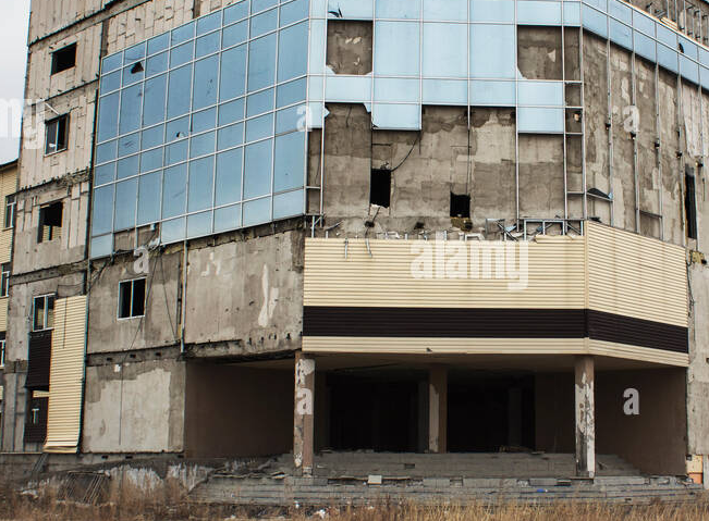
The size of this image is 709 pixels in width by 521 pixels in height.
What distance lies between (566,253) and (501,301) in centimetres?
250

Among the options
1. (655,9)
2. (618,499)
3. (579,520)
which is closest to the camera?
(579,520)

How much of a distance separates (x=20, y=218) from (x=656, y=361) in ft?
84.7

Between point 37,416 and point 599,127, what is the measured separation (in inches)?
955

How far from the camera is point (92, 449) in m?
35.3

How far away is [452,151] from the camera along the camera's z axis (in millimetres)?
30683

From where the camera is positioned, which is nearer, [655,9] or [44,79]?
[655,9]

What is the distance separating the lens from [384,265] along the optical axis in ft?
96.5

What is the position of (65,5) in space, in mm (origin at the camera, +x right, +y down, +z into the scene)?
(-11418, -10156, 41150)

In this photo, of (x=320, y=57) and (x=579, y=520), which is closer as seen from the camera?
(x=579, y=520)

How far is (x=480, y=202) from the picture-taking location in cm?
3032

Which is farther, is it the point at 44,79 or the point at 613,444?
the point at 44,79

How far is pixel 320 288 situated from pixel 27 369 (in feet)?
51.7

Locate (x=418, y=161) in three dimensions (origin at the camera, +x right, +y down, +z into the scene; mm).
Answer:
(2048, -3104, 30651)

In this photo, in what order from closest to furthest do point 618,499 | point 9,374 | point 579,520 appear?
point 579,520
point 618,499
point 9,374

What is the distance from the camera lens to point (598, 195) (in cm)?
3016

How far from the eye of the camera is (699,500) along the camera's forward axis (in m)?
27.2

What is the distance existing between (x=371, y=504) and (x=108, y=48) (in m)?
23.2

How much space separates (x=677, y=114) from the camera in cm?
3382

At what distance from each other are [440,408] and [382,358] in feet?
10.2

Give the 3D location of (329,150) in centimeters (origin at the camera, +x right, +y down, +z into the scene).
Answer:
(-73, -340, 3070)

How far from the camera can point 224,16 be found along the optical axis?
112ft

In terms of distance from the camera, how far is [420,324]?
1140 inches
